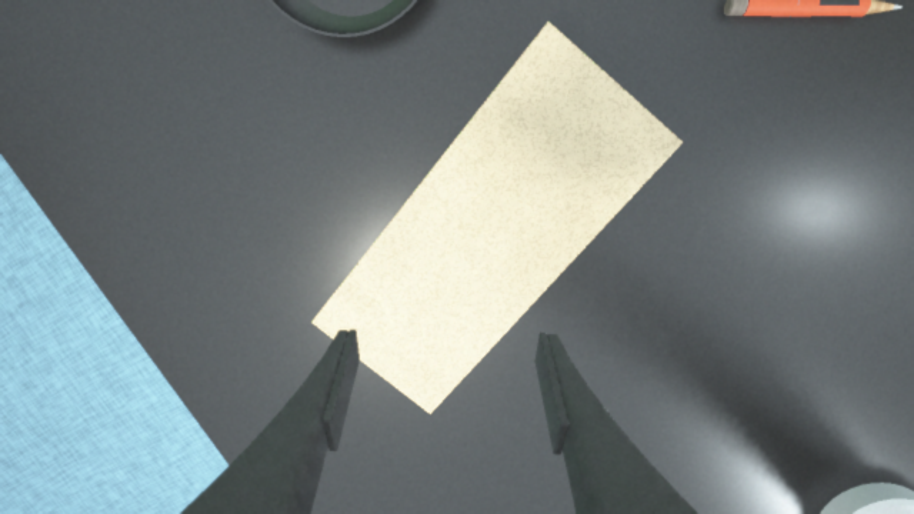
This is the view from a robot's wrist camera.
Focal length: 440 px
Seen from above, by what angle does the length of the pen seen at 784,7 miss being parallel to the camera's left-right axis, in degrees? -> 2
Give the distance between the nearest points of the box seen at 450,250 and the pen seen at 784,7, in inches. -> 3.3
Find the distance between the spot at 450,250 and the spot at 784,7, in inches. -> 10.2
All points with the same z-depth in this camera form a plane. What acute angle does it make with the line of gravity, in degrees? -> 76
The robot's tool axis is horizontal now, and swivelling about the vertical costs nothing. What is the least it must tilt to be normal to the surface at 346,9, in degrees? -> 88
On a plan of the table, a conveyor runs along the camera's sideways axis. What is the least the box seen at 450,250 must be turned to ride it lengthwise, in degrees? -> 51
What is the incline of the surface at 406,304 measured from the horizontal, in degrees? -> 0
